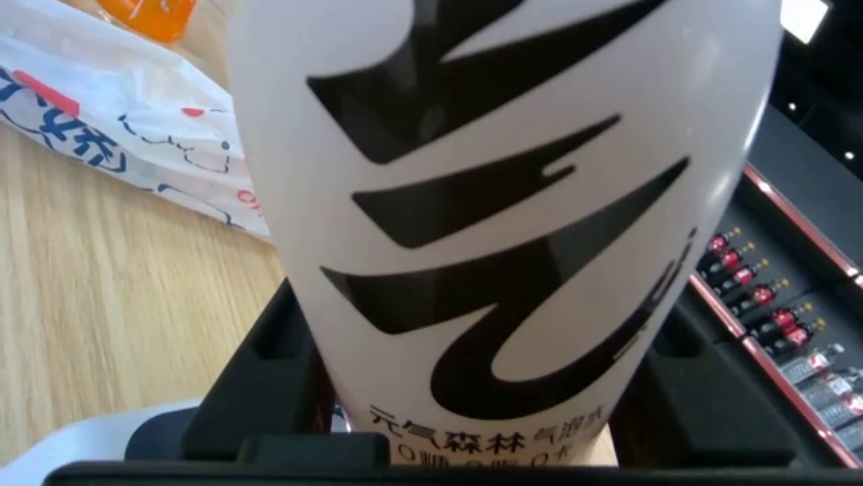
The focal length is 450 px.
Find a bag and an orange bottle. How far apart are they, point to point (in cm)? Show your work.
Bag: at (105, 96), depth: about 21.1 cm
Orange bottle: at (159, 27), depth: about 32.2 cm
Difference in the image plane: about 9.7 cm
Depth difference = 32.2 - 21.1 = 11.1 cm
Straight-line distance = sqrt(difference in the image plane^2 + depth difference^2) = sqrt(9.7^2 + 11.1^2) = 14.7 cm
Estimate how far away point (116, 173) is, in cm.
22.3
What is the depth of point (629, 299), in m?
0.061
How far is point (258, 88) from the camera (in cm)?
5.3
